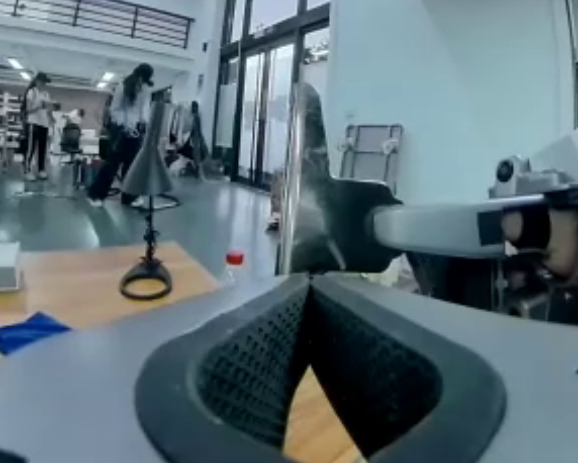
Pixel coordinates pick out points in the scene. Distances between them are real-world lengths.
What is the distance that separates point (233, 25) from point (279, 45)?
1.526 metres

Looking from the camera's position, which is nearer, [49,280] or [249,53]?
[49,280]

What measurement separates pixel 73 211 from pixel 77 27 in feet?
12.000

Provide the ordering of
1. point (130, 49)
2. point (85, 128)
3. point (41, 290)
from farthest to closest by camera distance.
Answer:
1. point (85, 128)
2. point (130, 49)
3. point (41, 290)

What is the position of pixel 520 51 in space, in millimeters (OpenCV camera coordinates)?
(1633, -1128, 1520)

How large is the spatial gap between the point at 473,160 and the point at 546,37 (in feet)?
3.382

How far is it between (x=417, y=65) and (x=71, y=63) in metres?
5.590

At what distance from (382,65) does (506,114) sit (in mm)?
1157

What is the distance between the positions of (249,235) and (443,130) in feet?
5.983

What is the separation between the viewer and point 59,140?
4571 mm

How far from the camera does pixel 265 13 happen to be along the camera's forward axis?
381.8 cm

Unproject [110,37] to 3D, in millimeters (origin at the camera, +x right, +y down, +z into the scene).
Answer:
(-3269, -3165, 4191)

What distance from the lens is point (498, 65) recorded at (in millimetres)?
1658

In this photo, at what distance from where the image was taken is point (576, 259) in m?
0.134

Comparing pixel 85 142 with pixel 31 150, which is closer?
pixel 31 150

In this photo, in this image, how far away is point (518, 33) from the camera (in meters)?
1.484

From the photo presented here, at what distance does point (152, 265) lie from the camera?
926 mm

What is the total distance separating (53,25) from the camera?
3540mm

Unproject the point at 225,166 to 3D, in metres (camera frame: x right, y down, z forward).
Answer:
(-1.077, -1.045, 4.999)

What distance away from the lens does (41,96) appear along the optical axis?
324.5 cm

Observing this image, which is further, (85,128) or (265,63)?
(85,128)

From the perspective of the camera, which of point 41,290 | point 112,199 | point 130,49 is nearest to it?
point 41,290

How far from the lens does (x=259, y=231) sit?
2.833 meters
